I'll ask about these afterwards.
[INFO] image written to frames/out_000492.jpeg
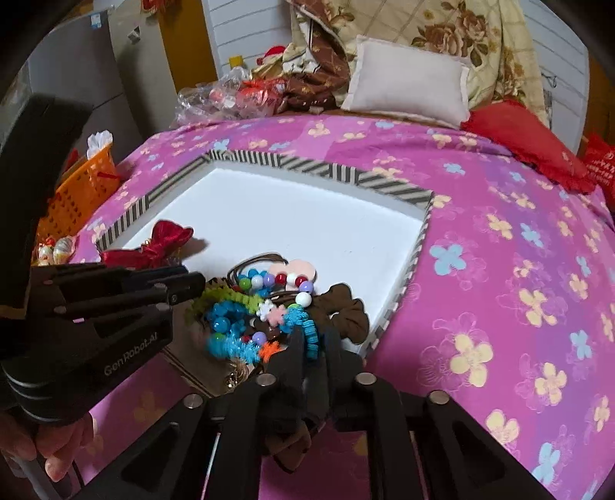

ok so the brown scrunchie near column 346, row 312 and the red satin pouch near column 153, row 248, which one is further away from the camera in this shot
the red satin pouch
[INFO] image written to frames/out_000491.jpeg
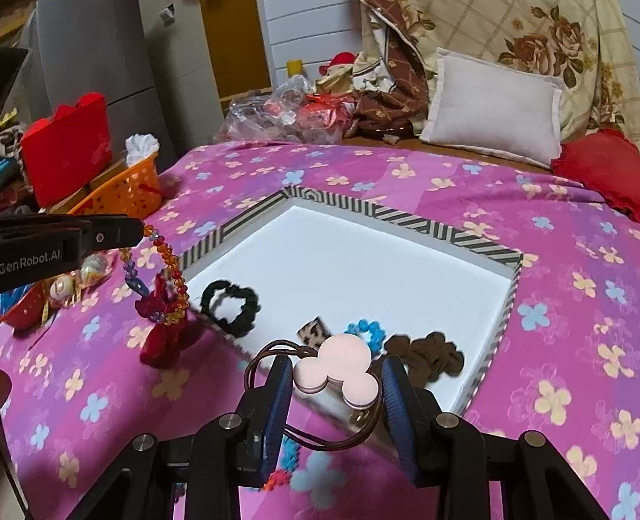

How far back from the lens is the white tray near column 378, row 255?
approx. 32.9cm
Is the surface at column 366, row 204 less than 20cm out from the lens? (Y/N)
N
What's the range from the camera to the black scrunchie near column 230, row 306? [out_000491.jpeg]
approx. 29.7cm
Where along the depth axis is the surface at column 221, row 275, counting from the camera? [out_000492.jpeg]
approx. 20.0cm
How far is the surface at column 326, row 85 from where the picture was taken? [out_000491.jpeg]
approx. 91.1cm
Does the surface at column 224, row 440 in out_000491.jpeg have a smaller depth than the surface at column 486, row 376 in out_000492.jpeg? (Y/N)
Y
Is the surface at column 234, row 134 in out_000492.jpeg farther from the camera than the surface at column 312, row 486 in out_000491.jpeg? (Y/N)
Y
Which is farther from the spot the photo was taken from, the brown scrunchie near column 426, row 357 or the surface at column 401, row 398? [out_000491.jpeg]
the brown scrunchie near column 426, row 357
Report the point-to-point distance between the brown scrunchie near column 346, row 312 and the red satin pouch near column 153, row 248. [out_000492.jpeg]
approx. 17.9cm
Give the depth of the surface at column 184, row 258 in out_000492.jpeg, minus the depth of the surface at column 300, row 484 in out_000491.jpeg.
6.3cm
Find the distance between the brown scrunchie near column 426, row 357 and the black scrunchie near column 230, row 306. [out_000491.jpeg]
approx. 20.0cm
